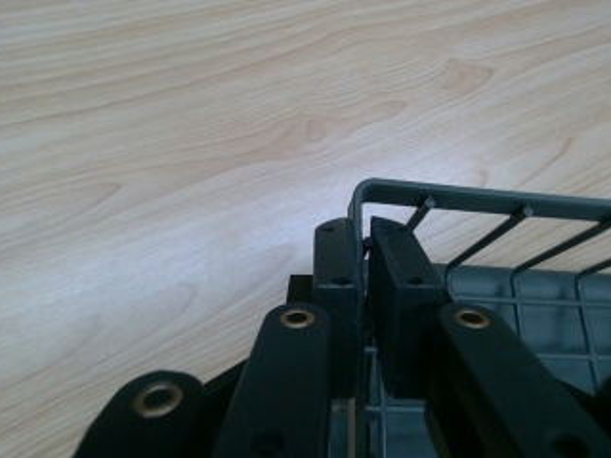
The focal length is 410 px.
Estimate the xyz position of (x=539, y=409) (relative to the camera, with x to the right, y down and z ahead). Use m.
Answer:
(0.030, 0.023, 0.051)

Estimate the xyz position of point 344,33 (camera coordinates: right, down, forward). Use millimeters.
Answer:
(25, -123, 258)

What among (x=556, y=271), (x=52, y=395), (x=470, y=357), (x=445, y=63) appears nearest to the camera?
(x=470, y=357)

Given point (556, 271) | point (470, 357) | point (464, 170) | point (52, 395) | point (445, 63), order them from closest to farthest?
point (470, 357), point (52, 395), point (556, 271), point (464, 170), point (445, 63)

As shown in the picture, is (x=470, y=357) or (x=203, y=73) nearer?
(x=470, y=357)

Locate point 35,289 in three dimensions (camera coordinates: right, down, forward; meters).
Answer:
(-0.121, 0.027, 0.187)

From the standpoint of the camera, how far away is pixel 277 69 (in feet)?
0.798

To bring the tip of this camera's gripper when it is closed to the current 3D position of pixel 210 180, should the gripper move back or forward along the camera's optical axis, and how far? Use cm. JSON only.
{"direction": "forward", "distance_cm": 10.1}

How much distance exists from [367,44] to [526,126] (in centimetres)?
10.9

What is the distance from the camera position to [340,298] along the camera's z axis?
81 millimetres

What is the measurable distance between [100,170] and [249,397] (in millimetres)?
189

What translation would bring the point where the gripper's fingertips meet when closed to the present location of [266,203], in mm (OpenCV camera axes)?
(-34, -20, 100)

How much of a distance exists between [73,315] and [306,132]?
0.476ft

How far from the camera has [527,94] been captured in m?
0.255

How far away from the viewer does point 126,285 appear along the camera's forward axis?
0.627 ft

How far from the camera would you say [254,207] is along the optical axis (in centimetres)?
21.0

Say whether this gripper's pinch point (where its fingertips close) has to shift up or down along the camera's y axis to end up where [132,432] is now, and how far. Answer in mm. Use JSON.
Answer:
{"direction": "down", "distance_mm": 19}

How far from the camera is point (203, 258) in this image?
0.653 feet

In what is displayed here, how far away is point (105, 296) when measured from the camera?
188mm

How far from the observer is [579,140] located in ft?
0.805

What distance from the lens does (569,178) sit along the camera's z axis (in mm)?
235

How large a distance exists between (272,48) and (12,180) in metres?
0.156

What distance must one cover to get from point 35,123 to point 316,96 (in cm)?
14.9

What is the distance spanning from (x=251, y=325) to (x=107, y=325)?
63 millimetres

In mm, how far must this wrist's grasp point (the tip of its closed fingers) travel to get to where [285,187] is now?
110

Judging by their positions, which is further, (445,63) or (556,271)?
(445,63)

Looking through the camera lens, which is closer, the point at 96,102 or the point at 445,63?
the point at 96,102
